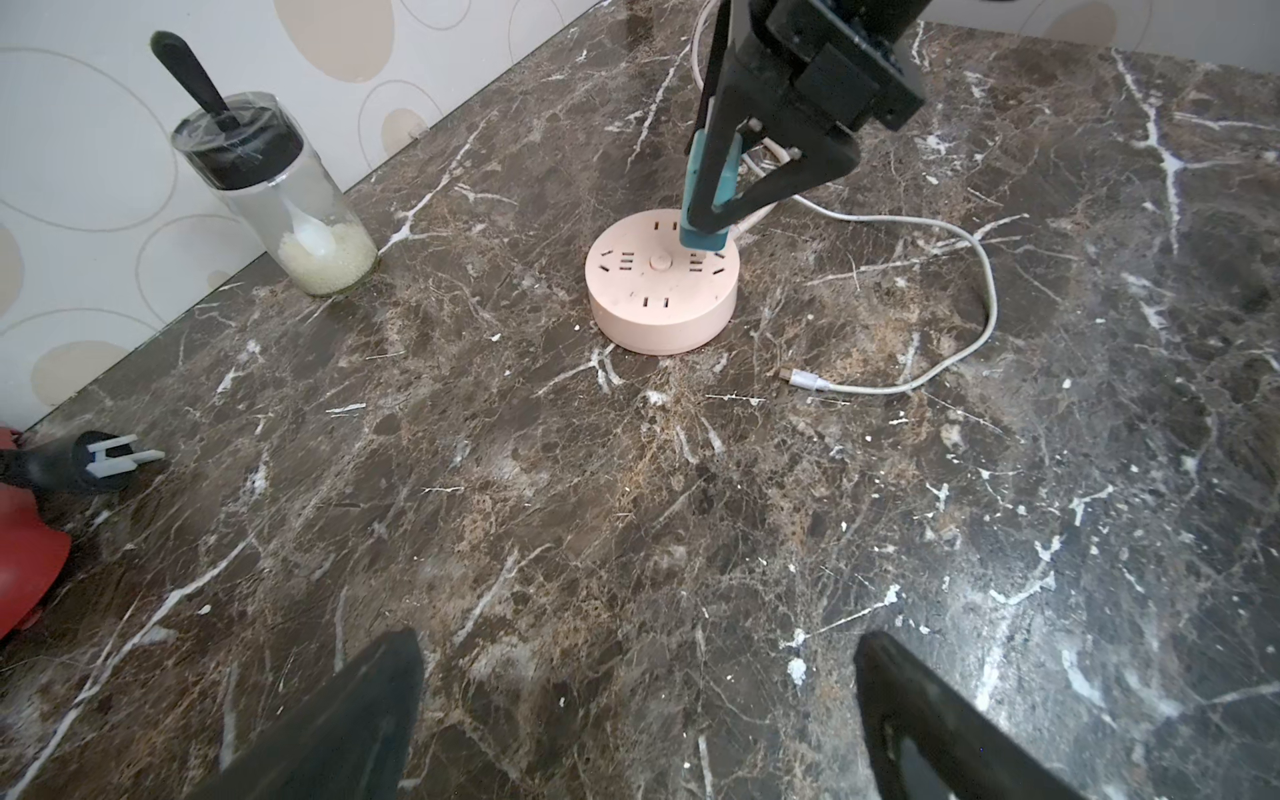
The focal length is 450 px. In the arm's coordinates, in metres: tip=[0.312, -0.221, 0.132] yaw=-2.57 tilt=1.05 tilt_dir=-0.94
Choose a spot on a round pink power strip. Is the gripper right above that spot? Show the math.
Round pink power strip: at (660, 287)
Where the gripper would land: (665, 683)
Gap right in the picture: about 0.006 m
Gap up in the picture: about 0.197 m
Picture right, in the arm's axes = (cos(yaw), sin(yaw)) = (cos(-2.57), sin(-2.57)) = (-0.841, -0.541)
Picture up, in the arm's axes = (-sin(yaw), cos(yaw)) = (0.541, -0.841)
Move = gap right * picture right + gap up * picture up = 0.006 * (-0.841, -0.541) + 0.197 * (0.541, -0.841) = (0.102, -0.169) m
New position = tip + move = (0.312, -0.221) + (0.102, -0.169) = (0.414, -0.390) m
Length of the move = sqrt(0.102^2 + (-0.169)^2) = 0.197 m
Lined up (within 0.02 m)? 0.197 >= 0.02, so no
